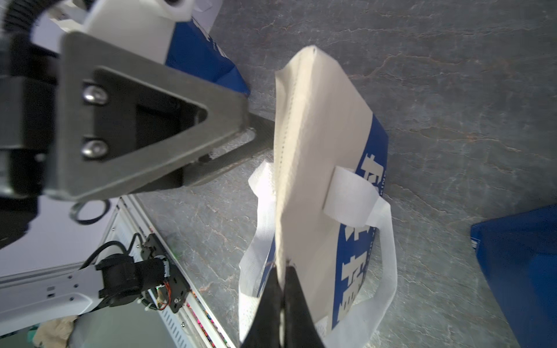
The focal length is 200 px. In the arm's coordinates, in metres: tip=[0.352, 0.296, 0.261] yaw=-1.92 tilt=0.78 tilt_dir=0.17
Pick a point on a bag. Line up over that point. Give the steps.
Bag: pixel (322, 102)
Spot straight below the gripper: (349, 232)
Error right in the picture ≈ 0.027 m (measured parallel to the ground, though from here the point appears left of the landing spot)
Error up in the picture ≈ 0.074 m
Picture right, in the arm's axes = (cos(yaw), sin(yaw)) = (cos(-1.92), sin(-1.92)) = (-0.342, -0.940)
Picture up, in the arm's axes = (-sin(yaw), cos(yaw)) = (0.940, -0.342)
Move = error right × picture right + error up × picture up = 0.027 × (-0.342, -0.940) + 0.074 × (0.940, -0.342) = (0.060, -0.051) m
Target = tip + move = (0.352, 0.296) + (0.060, -0.051) = (0.412, 0.245) m
Length of the move = √(0.060² + (-0.051)²) = 0.079 m
Lined up to begin with (within 0.02 m)? 0.079 ≥ 0.02, so no
